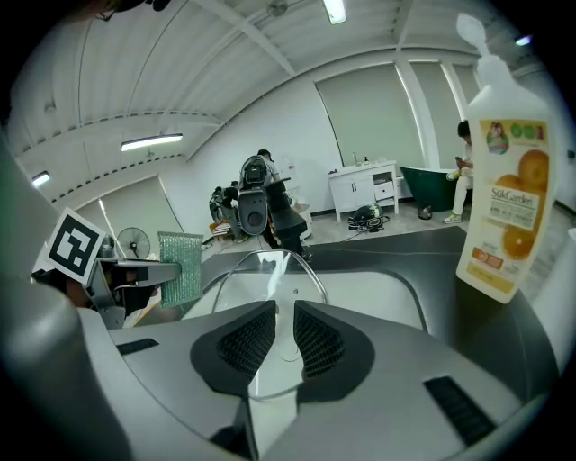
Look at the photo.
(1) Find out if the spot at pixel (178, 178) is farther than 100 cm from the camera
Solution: yes
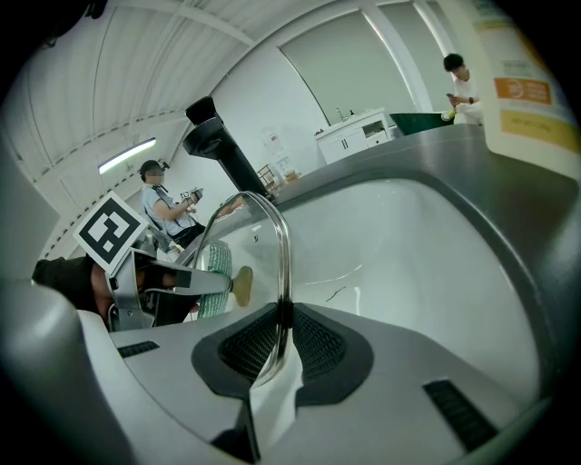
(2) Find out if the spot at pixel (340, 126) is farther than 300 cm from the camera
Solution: no
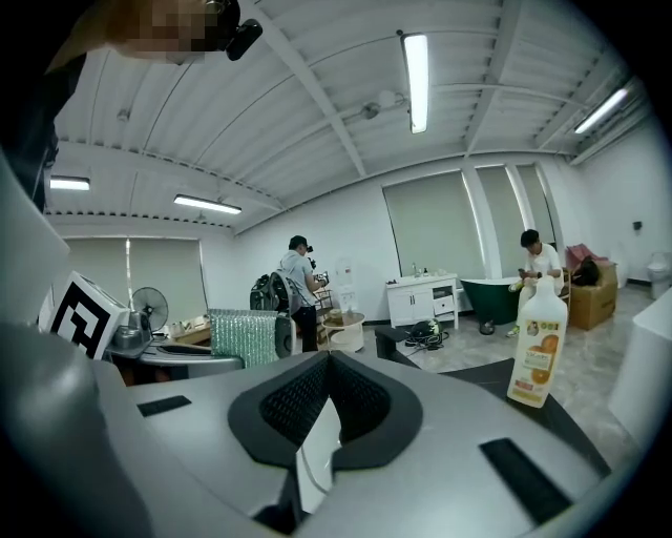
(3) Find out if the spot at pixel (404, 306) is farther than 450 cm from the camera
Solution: no
